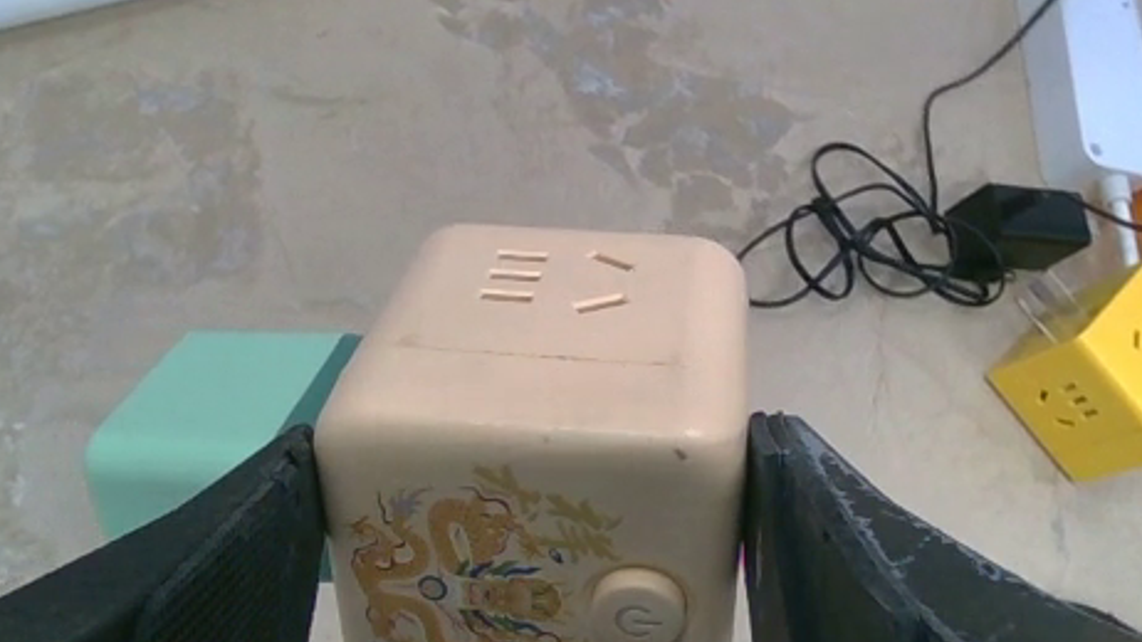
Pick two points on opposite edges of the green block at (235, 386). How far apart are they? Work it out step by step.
Physical span ≈ 4.0 cm
Opposite edges: (87, 480), (319, 334)
Apparent span = √((319 − 87)² + (480 − 334)²) = 274 px
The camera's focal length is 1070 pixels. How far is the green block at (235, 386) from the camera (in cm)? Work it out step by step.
Depth = focal length × physical span ÷ apparent span = 1070 × 4.0 ÷ 274 = 15.6 cm
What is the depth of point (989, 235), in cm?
44.3
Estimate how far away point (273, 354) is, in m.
0.16
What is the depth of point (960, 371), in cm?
44.6
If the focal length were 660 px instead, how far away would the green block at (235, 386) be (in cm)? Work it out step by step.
Depth = focal length × physical span ÷ apparent span = 660 × 4.0 ÷ 274 = 9.6 cm
